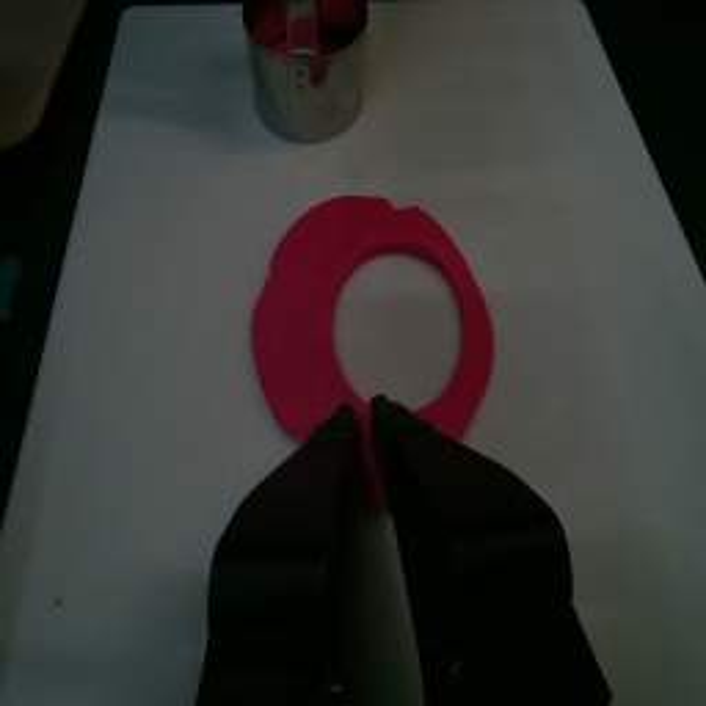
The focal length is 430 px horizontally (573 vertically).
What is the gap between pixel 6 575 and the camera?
134 millimetres

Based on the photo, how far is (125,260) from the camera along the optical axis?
0.178 m

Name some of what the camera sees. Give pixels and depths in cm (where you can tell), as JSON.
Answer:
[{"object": "white cutting board", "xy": [591, 332], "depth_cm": 16.9}, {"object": "red dough ring", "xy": [381, 310]}]

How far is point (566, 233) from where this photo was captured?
187mm

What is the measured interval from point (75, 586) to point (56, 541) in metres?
0.014

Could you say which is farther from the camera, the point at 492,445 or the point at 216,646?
the point at 492,445

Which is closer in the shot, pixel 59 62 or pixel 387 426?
pixel 387 426

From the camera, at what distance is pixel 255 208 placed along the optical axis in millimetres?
189

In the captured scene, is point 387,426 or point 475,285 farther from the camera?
point 475,285

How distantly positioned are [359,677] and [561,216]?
6.36 inches

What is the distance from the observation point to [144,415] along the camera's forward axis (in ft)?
0.504

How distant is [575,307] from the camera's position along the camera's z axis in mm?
173

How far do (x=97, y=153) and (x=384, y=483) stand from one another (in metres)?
0.177

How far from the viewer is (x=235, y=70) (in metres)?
0.222

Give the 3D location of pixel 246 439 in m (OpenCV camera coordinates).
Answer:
(-0.038, 0.021, 0.151)

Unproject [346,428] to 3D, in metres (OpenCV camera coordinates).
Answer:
(-0.003, 0.015, 0.127)

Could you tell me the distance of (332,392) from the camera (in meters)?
0.151
